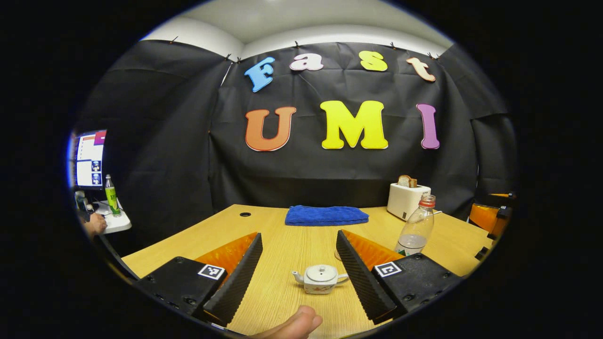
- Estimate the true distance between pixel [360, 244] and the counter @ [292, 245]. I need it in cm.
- Approx. 35.2 cm
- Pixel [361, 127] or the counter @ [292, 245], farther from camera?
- Pixel [361, 127]
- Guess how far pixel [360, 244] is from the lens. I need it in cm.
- Approx. 10.9 cm
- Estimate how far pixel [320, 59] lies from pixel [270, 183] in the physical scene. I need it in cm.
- Approx. 98.5 cm
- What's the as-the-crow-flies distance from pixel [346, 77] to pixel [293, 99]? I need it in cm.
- Approx. 37.2 cm
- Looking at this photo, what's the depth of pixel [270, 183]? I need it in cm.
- Approx. 77.1 cm
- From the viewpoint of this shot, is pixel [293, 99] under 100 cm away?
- Yes
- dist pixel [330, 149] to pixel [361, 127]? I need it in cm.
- Approx. 20.6 cm
